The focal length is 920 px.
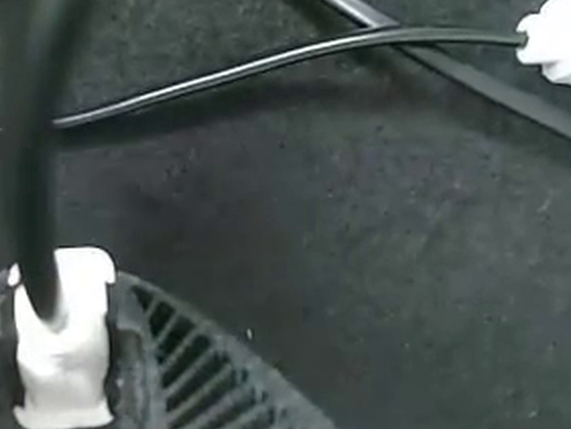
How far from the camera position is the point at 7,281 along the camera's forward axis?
4.84 inches

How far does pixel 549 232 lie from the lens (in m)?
0.202

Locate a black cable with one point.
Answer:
(35, 76)

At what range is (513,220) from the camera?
20.2cm

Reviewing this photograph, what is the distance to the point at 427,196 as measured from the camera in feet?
0.660

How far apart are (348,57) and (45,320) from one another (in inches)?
4.43

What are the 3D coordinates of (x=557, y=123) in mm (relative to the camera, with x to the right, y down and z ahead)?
(56, -19, 206)

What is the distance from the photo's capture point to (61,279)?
4.70 inches

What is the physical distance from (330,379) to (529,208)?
0.055 meters

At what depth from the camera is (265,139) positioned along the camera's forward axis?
7.90 inches

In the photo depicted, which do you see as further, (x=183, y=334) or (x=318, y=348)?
(x=318, y=348)

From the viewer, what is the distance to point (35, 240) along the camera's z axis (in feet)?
0.329

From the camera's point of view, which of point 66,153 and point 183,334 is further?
point 66,153

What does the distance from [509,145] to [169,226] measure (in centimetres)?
7.3

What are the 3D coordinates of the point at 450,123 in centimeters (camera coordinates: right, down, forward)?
(3.4, -2.0, 20.5)

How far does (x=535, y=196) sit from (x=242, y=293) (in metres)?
0.064

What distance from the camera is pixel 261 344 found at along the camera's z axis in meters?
0.190

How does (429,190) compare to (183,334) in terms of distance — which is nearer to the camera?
(183,334)
